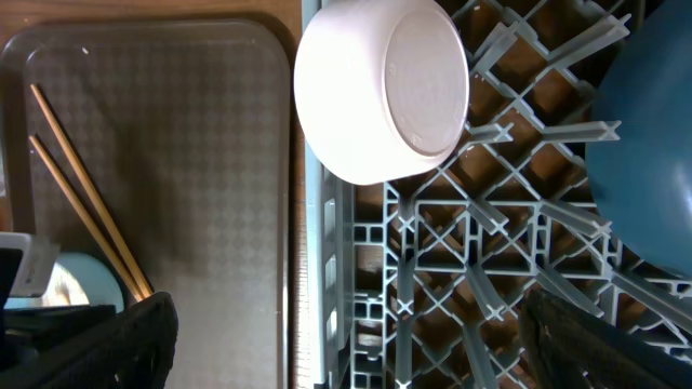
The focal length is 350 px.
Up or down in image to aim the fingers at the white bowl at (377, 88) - up
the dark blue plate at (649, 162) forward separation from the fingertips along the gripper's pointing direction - 10.4 cm
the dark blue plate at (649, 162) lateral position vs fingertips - right 16.2 cm
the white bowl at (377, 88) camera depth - 17.1 cm
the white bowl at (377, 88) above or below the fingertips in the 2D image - above
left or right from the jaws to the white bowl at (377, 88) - right
